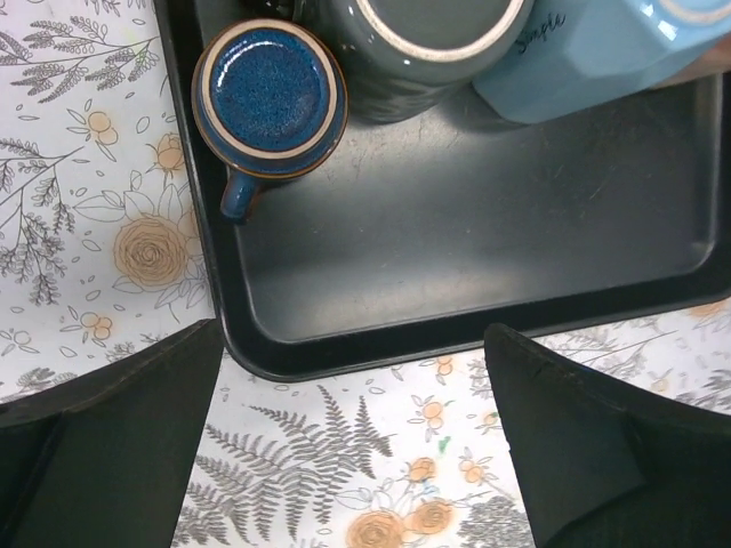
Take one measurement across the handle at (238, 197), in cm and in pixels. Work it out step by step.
Real size: about 1.3 cm
Edge pixels: (224, 192), (252, 202)
Size in the image = sqrt((252 - 224)^2 + (202 - 192)^2) = 30 px
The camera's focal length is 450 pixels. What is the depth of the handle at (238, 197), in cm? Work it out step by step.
Depth = focal length * real size / size in the image = 450 * 1.3 / 30 = 19.5 cm
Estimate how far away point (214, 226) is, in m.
0.229
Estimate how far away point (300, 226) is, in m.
0.257
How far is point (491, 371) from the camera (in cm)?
14.3
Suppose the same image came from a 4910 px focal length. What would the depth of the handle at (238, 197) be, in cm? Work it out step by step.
Depth = focal length * real size / size in the image = 4910 * 1.3 / 30 = 212.8 cm
